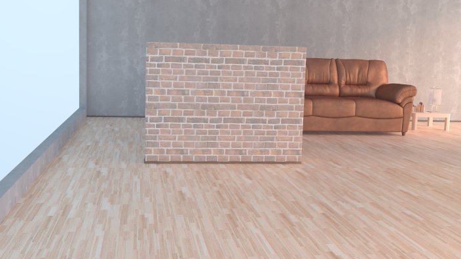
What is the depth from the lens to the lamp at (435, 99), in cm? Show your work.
Edge pixels: (433, 87), (432, 111)
Physical span across the view ≈ 35.2 cm
Apparent span = √((433 − 432)² + (111 − 87)²) = 24 px
Focal length ≈ 580 px
Depth = focal length × physical span / apparent span = 580 × 35.2 / 24 = 850.7 cm
